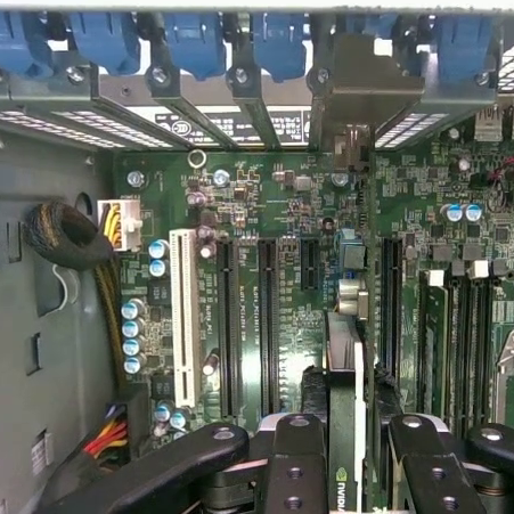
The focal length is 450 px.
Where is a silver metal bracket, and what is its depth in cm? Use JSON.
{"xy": [358, 87], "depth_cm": 11.3}
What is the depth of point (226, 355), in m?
0.227
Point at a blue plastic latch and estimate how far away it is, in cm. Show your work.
Position in the image: (196, 41)
Opposite edges: (169, 49), (221, 40)
Apparent size = √((221 − 169)² + (49 − 40)²) = 53 px
True size ≈ 1.2 cm
Distance = focal length × true size / apparent size = 450 × 1.2 / 53 = 10.2 cm
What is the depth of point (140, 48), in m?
0.107
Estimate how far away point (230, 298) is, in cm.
22.5
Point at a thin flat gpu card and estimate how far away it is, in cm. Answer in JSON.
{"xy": [343, 401], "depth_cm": 13.4}
